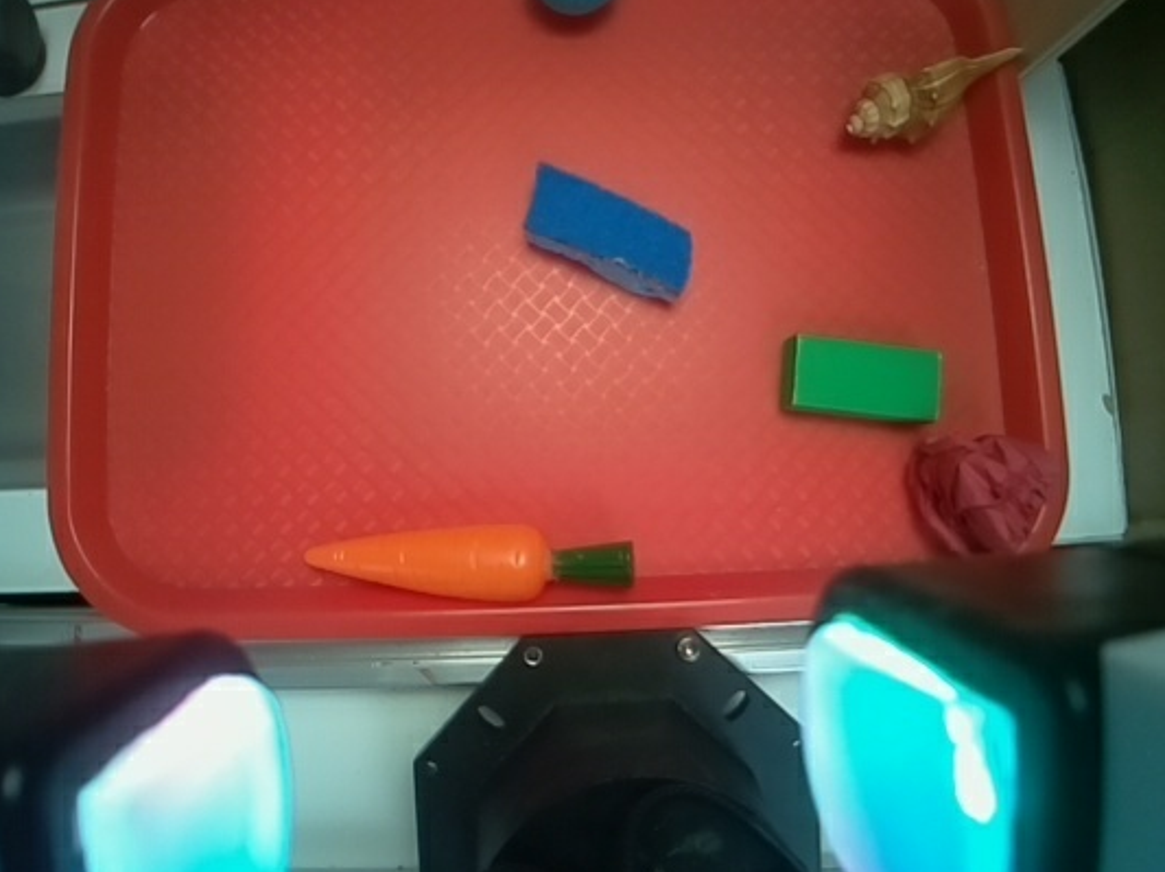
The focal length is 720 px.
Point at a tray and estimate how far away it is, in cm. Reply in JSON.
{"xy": [219, 324], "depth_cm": 28.0}
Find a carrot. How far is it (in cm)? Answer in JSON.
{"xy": [460, 562], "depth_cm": 26.0}
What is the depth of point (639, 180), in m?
0.289
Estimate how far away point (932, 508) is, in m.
0.276
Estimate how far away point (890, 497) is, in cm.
28.1
